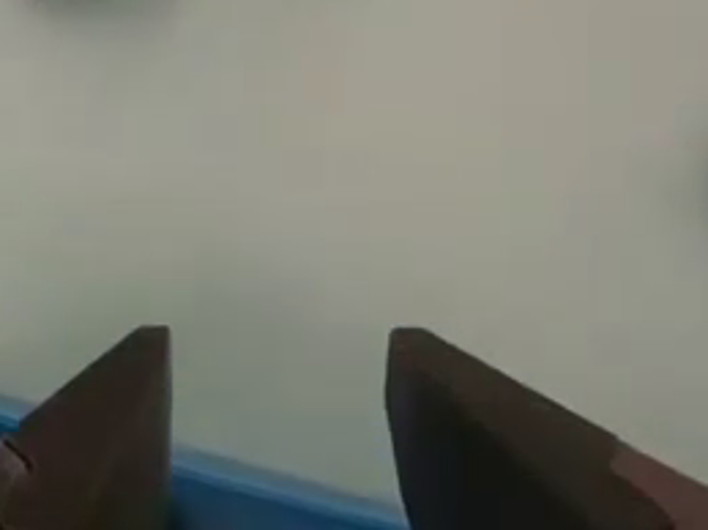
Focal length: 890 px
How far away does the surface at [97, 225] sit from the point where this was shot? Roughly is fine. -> approx. 24 cm
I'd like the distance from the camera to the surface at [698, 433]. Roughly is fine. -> approx. 27 cm
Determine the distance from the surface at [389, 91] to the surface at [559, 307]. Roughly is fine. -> approx. 8 cm
